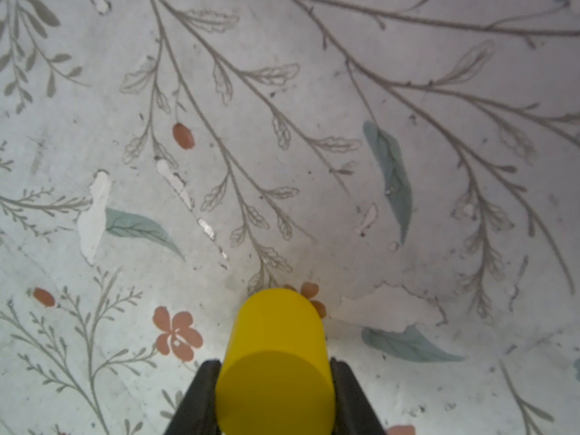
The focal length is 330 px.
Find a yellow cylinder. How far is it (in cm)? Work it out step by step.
Position in the image: (274, 383)
Opposite edges: (218, 378), (330, 372)
Size in pixels = sqrt((330 - 218)**2 + (378 - 372)**2) = 112 px
Real size ~ 2.7 cm
Depth = focal length * real size / size in pixels = 330 * 2.7 / 112 = 8.0 cm
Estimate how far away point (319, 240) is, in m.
0.103
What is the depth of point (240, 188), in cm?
10.3
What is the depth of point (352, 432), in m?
0.068
